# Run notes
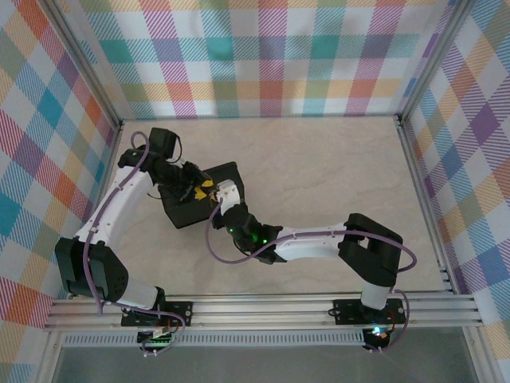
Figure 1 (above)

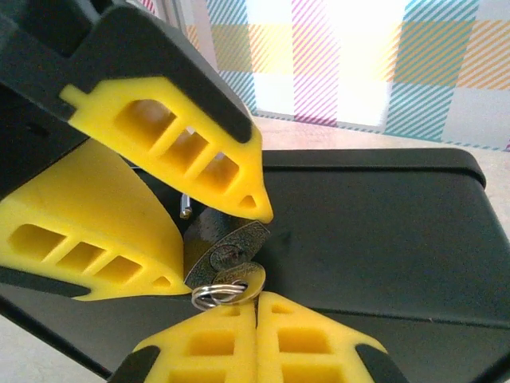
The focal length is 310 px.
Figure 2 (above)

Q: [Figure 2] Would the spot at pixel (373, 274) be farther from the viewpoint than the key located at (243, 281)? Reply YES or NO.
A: YES
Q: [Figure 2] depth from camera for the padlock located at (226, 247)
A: about 0.094m
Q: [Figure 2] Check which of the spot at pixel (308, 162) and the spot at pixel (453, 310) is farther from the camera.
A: the spot at pixel (308, 162)
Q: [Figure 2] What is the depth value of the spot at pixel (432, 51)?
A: about 0.450m
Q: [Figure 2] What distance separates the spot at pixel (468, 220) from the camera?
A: about 0.124m
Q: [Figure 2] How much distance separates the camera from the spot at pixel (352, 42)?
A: about 0.500m
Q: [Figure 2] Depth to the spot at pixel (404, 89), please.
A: about 0.496m
